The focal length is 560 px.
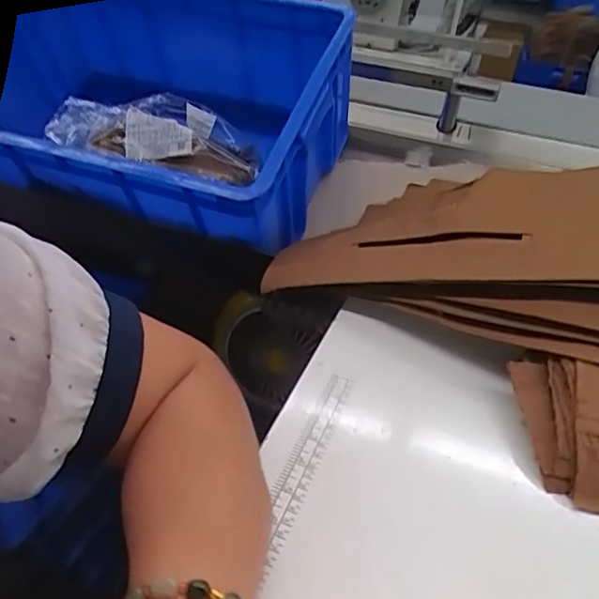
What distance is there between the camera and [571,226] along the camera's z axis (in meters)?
0.527

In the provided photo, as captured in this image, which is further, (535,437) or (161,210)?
(161,210)

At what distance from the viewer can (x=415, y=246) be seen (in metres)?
0.555

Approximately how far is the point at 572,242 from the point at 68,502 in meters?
0.669

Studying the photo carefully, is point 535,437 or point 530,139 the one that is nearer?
point 535,437

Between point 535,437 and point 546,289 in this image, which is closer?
point 535,437

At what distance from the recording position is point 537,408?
438mm

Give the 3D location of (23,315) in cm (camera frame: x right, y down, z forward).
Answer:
(-13.4, 0.8, 27.3)

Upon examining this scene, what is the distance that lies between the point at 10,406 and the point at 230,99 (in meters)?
0.687

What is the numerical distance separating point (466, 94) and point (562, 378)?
0.509m

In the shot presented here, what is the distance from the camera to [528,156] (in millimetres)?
851

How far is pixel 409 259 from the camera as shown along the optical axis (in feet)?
1.797

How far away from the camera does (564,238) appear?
0.507m

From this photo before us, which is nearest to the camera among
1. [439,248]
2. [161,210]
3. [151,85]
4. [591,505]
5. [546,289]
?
[591,505]

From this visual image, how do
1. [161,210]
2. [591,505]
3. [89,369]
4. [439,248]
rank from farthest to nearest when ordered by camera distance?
1. [161,210]
2. [439,248]
3. [591,505]
4. [89,369]

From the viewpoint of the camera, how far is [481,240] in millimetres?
528

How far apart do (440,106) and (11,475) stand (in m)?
0.802

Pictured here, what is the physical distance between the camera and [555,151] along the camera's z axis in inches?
33.34

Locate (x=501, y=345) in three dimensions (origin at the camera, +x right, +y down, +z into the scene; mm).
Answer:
(174, 39, 482)

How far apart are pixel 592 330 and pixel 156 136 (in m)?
0.561

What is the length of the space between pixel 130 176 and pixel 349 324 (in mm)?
303

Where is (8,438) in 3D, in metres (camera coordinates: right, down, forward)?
(-0.147, 0.070, 0.283)

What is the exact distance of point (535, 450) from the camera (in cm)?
41.6
